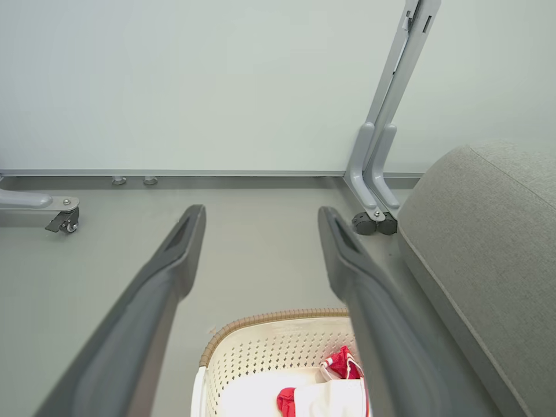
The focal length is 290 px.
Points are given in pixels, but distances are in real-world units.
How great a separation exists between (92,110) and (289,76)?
0.455 m

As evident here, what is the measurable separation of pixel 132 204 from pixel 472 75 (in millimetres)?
954

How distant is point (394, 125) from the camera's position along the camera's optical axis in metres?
0.793

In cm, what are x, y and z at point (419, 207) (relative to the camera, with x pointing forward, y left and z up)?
(59.4, -28.3, 0.3)

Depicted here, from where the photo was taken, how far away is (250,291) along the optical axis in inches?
23.51

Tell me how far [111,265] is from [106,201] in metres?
0.218

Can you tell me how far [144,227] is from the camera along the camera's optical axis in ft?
2.206

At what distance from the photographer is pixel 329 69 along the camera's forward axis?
66.3 cm

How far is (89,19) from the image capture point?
48.4 cm

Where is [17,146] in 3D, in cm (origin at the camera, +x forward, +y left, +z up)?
(59.9, 61.4, 14.5)

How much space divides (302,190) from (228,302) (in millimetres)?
435

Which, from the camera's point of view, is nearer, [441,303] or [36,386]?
[36,386]

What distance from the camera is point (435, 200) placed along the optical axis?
1.818 feet

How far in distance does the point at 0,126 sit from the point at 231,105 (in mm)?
527

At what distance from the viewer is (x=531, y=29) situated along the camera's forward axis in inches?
27.56

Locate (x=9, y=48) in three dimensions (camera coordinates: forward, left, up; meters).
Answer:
(0.477, 0.521, 0.312)

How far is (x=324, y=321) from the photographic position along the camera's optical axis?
1.392 feet

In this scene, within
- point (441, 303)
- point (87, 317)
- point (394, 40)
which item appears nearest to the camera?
point (87, 317)

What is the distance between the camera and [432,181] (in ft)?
1.865

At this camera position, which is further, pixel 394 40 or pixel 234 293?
pixel 394 40

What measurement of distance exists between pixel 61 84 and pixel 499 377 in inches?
37.14

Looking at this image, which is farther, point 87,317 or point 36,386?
point 87,317

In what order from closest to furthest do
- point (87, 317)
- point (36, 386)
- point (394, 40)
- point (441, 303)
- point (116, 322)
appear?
point (116, 322) < point (36, 386) < point (87, 317) < point (441, 303) < point (394, 40)
